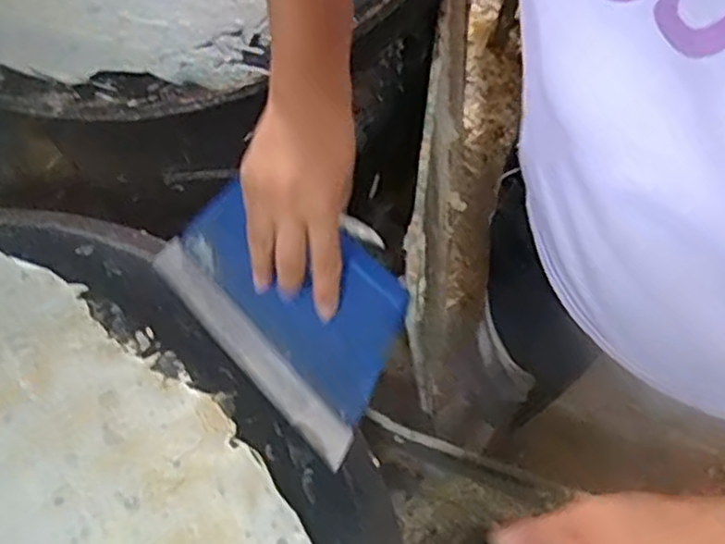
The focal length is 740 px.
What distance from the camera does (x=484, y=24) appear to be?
1.437 meters

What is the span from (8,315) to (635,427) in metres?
1.009

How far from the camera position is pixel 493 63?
1.440 metres

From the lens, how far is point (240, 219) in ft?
1.662

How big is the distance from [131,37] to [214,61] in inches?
2.78

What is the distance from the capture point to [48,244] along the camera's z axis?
1.810ft

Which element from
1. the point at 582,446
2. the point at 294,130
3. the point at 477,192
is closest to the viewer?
the point at 294,130

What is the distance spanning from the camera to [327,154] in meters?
0.438

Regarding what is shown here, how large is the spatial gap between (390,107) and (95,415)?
1.580 feet

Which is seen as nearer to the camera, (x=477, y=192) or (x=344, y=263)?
(x=344, y=263)

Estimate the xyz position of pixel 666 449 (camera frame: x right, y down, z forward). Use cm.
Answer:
(49.5, 28.9, 120.6)

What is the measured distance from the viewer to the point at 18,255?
1.711ft

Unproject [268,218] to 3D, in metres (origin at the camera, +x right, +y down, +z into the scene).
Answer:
(-0.056, -0.032, 0.442)

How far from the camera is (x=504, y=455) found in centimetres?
124.3

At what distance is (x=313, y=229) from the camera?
0.436m

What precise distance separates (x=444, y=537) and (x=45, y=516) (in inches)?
28.94

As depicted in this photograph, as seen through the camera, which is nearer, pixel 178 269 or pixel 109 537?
pixel 109 537

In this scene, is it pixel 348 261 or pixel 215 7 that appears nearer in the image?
pixel 348 261

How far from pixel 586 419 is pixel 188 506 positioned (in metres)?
0.894

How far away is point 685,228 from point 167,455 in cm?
35.7

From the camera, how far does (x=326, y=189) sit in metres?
0.434

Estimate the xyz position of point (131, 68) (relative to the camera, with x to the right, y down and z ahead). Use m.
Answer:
(-0.190, -0.168, 0.610)

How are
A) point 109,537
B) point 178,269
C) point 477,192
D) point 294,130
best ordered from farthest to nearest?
point 477,192 → point 178,269 → point 109,537 → point 294,130
